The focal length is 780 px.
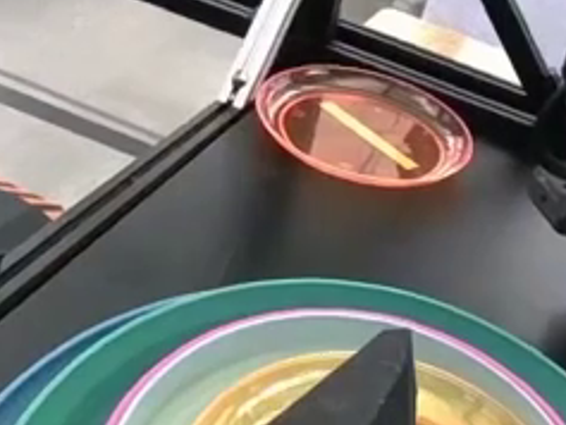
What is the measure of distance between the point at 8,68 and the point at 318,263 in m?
2.047

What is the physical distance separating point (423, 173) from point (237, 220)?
14.3 centimetres

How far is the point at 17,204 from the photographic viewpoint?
5.970ft

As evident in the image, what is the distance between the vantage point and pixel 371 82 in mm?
609

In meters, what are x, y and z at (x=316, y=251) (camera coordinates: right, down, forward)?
(0.021, 0.023, 0.452)

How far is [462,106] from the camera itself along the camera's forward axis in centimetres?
61.8

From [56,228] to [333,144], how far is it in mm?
193

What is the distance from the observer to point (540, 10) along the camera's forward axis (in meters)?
1.374

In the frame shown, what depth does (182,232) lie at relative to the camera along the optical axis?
0.449 meters

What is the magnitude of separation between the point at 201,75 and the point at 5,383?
2.185 meters

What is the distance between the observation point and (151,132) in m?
2.156

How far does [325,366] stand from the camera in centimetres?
32.3

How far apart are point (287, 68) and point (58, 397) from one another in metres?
0.389

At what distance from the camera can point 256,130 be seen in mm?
552

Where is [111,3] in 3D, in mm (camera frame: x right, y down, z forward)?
(-542, -685, 2778)

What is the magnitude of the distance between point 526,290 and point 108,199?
246 mm

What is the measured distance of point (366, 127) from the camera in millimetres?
570

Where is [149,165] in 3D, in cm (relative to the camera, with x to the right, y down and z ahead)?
(-7.7, -2.7, 50.2)
